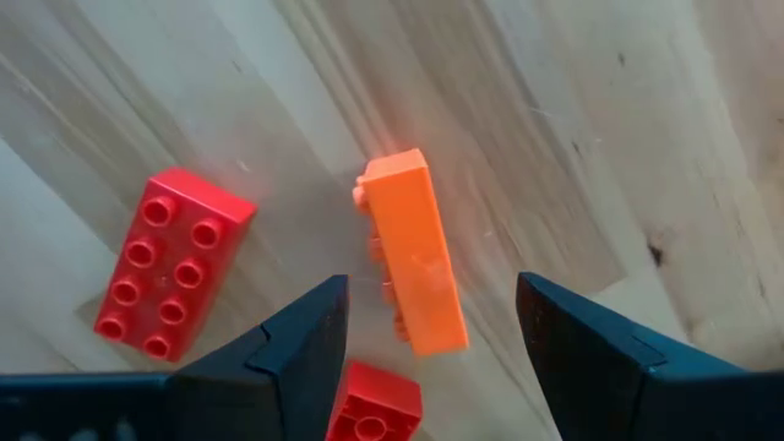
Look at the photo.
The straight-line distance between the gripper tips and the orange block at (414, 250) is two centimetres.
